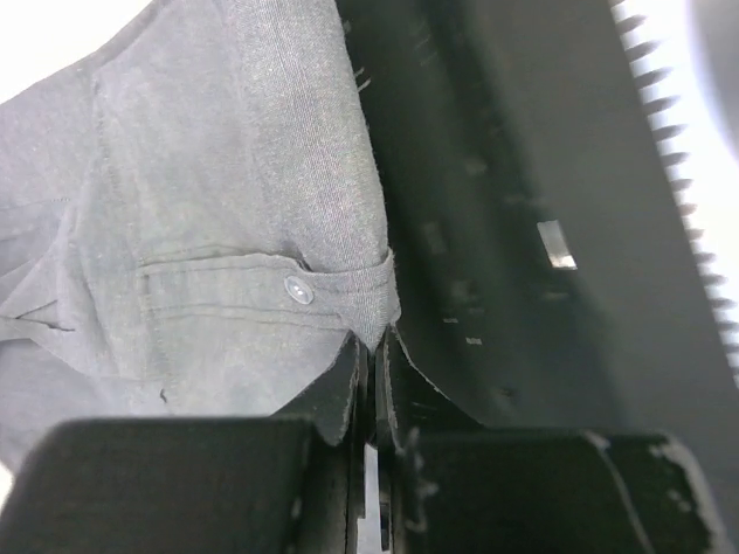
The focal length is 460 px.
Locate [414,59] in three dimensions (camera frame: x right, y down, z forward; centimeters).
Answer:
(2.0, -9.5, 20.0)

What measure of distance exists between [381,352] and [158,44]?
184 millimetres

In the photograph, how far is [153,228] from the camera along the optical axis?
0.242 m

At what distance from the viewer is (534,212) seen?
0.202 metres

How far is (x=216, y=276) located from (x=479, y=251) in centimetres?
12.6

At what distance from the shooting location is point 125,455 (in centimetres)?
3.2

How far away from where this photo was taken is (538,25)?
0.181 metres

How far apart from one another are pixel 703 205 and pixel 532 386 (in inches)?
4.30

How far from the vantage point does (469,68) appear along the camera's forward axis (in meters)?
0.194

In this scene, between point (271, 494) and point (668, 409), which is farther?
point (668, 409)

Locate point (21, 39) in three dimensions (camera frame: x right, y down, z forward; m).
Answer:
(-0.194, -0.132, 0.257)

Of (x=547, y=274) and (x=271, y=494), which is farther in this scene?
(x=547, y=274)

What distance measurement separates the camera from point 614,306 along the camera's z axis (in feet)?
0.666

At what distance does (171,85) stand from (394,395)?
19.1 centimetres

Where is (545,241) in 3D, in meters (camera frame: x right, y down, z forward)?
(0.079, -0.016, 0.204)

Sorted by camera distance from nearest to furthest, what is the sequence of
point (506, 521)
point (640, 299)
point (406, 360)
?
point (506, 521)
point (406, 360)
point (640, 299)

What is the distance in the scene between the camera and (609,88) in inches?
7.07

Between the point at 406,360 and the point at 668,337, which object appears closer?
the point at 406,360

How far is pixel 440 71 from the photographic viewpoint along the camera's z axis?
0.198 m

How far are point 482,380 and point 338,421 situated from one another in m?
0.174

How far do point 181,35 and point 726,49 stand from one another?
217mm

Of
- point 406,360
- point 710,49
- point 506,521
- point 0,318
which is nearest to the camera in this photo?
point 506,521

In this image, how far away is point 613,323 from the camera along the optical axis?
20.5 centimetres
